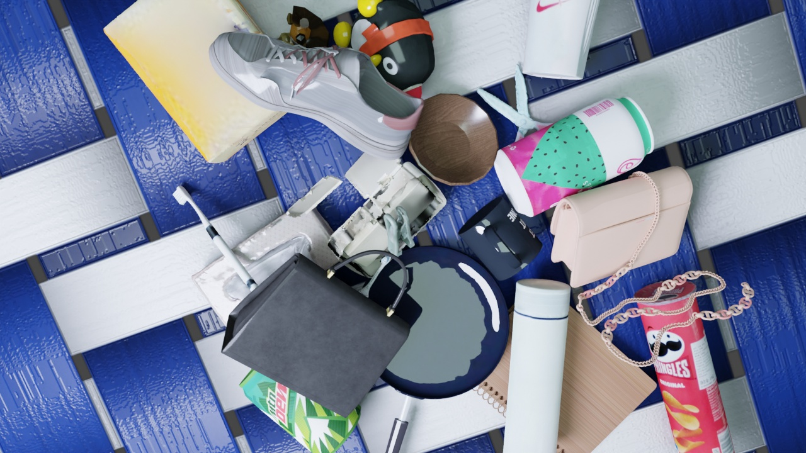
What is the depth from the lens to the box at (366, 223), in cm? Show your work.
Edge pixels: (415, 165), (333, 254)
True size across the view ≈ 14.2 cm
Apparent size = √((415 - 333)² + (254 - 165)²) = 121 px
Focal length ≈ 580 px
Distance = focal length · true size / apparent size = 580 · 14.2 / 121 = 68.1 cm
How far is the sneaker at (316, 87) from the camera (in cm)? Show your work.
Edge pixels: (217, 36), (416, 124)
True size across the view ≈ 23.1 cm
Apparent size = √((416 - 217)² + (124 - 36)²) = 218 px
Distance = focal length · true size / apparent size = 580 · 23.1 / 218 = 61.5 cm
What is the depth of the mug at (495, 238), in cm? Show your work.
Edge pixels: (478, 211), (523, 268)
True size across the view ≈ 8.9 cm
Apparent size = √((523 - 478)² + (268 - 211)²) = 73 px
Distance = focal length · true size / apparent size = 580 · 8.9 / 73 = 70.7 cm
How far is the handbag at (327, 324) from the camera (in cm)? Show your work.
Edge pixels: (259, 284), (395, 356)
True size across the view ≈ 17.9 cm
Apparent size = √((395 - 259)² + (356 - 284)²) = 154 px
Distance = focal length · true size / apparent size = 580 · 17.9 / 154 = 67.4 cm
